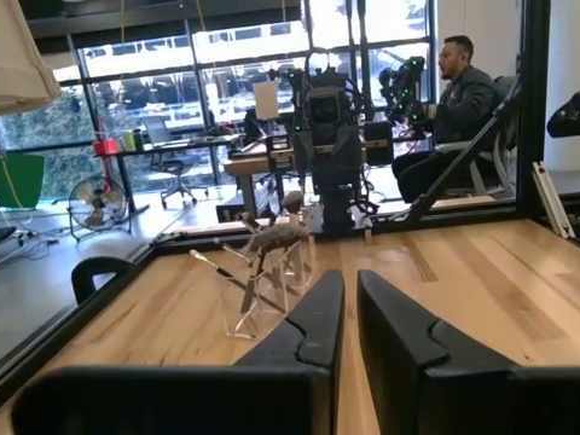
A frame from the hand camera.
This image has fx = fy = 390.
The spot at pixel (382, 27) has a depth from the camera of 3.72 m.
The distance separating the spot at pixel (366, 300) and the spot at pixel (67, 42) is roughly 5.40 m.
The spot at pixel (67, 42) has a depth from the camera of 4.47 m.
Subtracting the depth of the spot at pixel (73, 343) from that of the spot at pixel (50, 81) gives -0.29 m.
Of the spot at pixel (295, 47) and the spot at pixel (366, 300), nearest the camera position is the spot at pixel (366, 300).
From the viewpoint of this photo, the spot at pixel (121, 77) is 4.29 m away.
